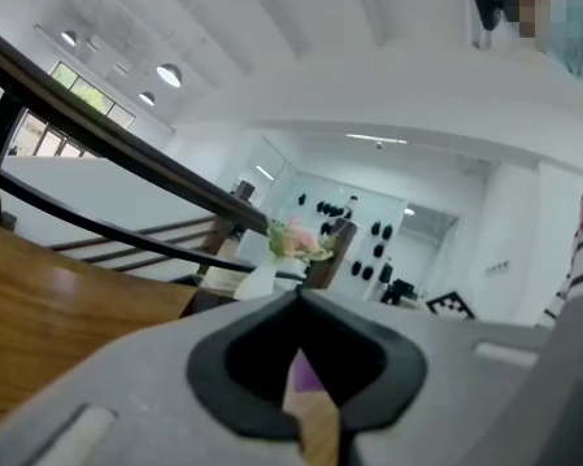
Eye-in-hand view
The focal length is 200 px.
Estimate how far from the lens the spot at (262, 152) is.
3.853 m
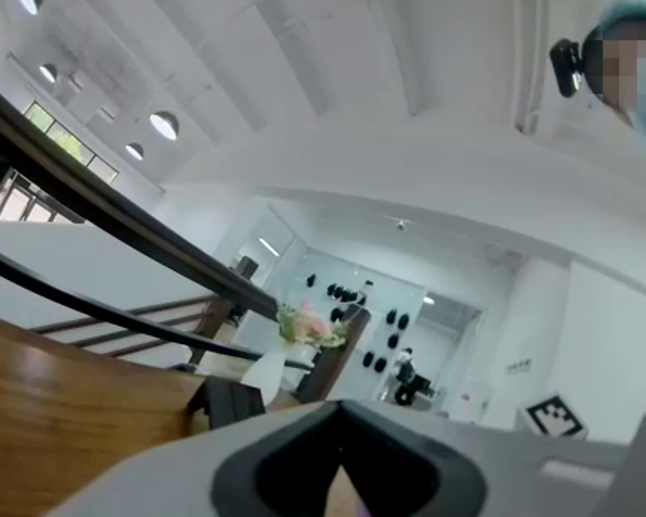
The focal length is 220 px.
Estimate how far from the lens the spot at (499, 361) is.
2.159 m
